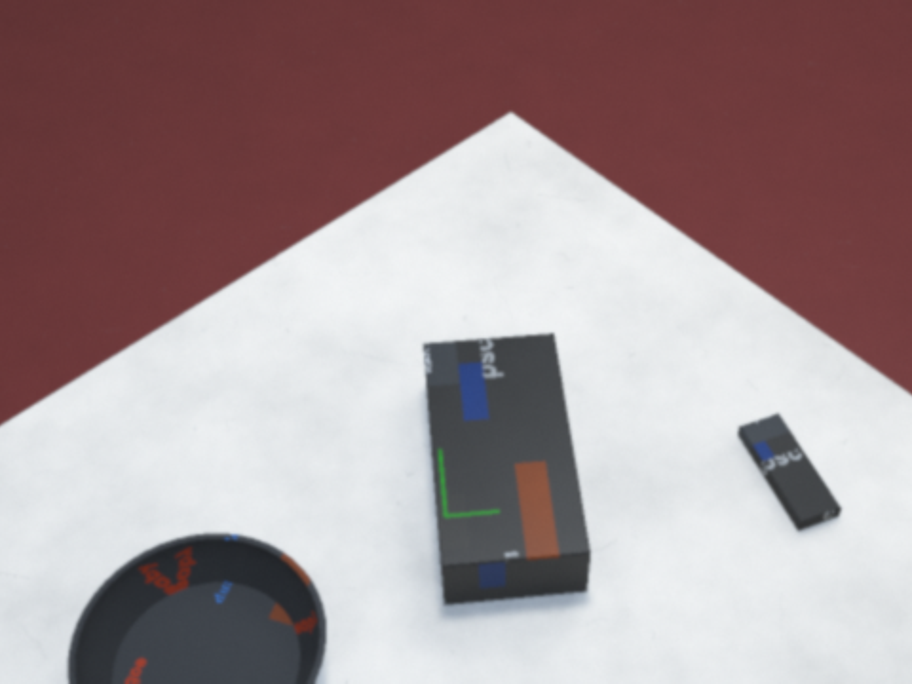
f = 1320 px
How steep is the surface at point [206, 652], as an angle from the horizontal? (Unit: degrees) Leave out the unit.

0

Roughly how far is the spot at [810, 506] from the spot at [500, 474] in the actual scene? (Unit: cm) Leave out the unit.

14.4

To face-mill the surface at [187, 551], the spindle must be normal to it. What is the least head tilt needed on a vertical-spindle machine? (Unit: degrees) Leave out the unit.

66

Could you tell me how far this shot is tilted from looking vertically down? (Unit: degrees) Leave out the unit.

40

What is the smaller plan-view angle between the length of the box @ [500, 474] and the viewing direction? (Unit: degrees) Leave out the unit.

2

